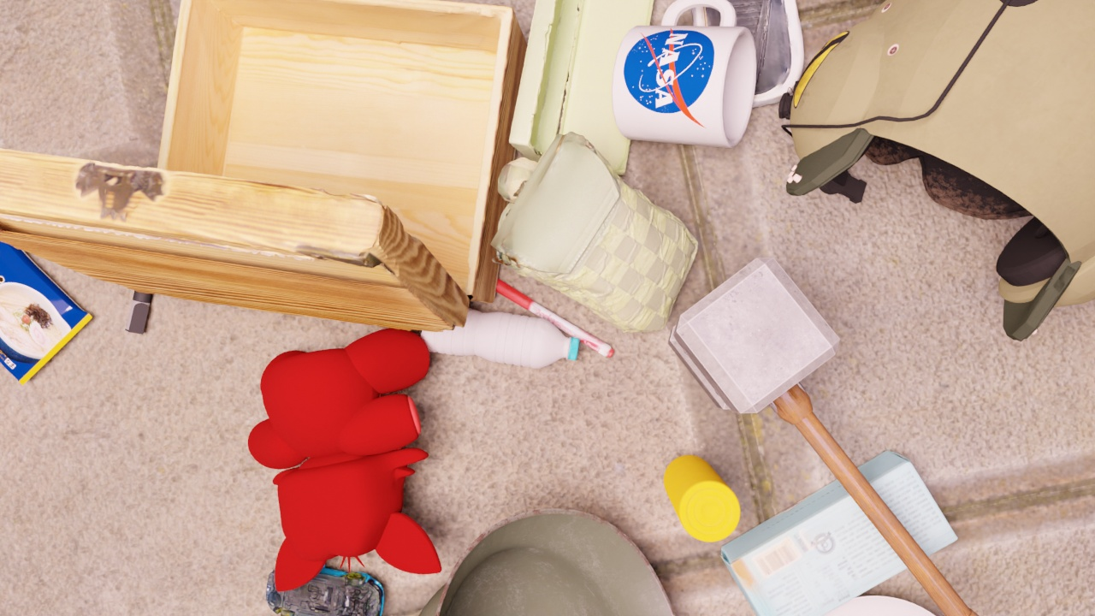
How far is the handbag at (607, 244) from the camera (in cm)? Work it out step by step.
Edges: (500, 177), (686, 279)
Real span parallel to the image plane ≈ 17.3 cm
Span in pixels = √((686 − 500)² + (279 − 177)²) = 212 px
Focal length ≈ 780 px
Depth = focal length × real span / span in pixels = 780 × 17.3 / 212 = 63.7 cm
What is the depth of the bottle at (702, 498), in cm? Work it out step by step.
Edges: (674, 458), (727, 537)
Real span parallel to the image plane ≈ 7.5 cm
Span in pixels = √((727 − 674)² + (537 − 458)²) = 95 px
Depth = focal length × real span / span in pixels = 780 × 7.5 / 95 = 61.6 cm
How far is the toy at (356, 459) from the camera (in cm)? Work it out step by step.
Edges: (394, 328), (394, 567)
Real span parallel to the image plane ≈ 19.6 cm
Span in pixels = 567 − 328 = 239 px
Depth = focal length × real span / span in pixels = 780 × 19.6 / 239 = 64.0 cm
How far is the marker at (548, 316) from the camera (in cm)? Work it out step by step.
Edges: (496, 284), (613, 355)
Real span parallel to the image plane ≈ 12.1 cm
Span in pixels = √((613 − 496)² + (355 − 284)²) = 137 px
Depth = focal length × real span / span in pixels = 780 × 12.1 / 137 = 68.9 cm
